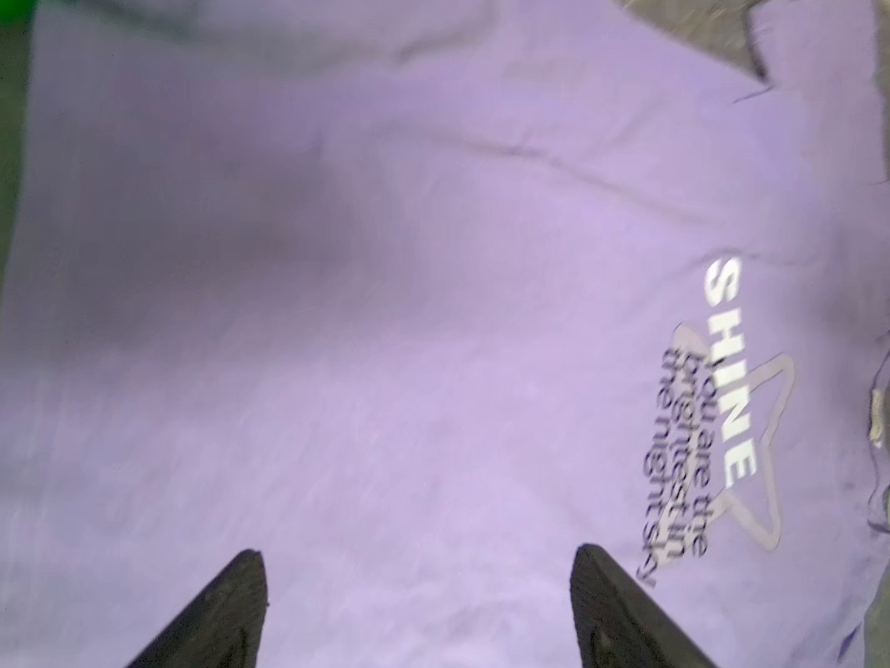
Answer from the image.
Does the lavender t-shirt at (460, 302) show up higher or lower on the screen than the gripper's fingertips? The lavender t-shirt at (460, 302) is higher in the frame.
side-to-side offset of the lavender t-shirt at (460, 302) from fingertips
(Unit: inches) The horizontal offset in the image from the tool tip to the lavender t-shirt at (460, 302) is 0.8 inches to the right.
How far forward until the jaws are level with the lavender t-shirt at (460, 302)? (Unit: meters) The lavender t-shirt at (460, 302) lies ahead of the gripper tips, along the gripper axis, by 0.126 meters.
